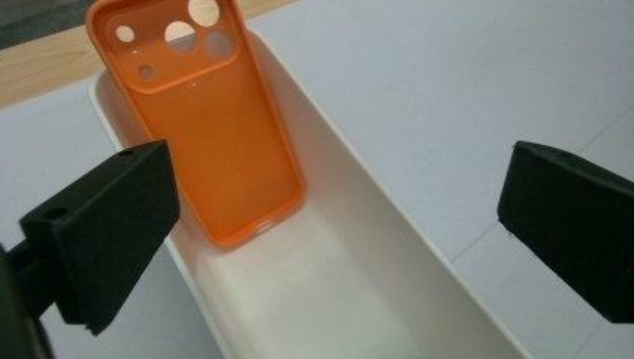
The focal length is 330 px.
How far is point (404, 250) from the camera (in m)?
0.163
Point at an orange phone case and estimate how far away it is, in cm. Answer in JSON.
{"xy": [190, 80], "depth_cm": 18.3}
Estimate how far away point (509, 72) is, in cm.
33.5
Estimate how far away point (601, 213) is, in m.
0.063
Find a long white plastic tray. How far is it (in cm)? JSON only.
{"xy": [340, 287], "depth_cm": 21.7}
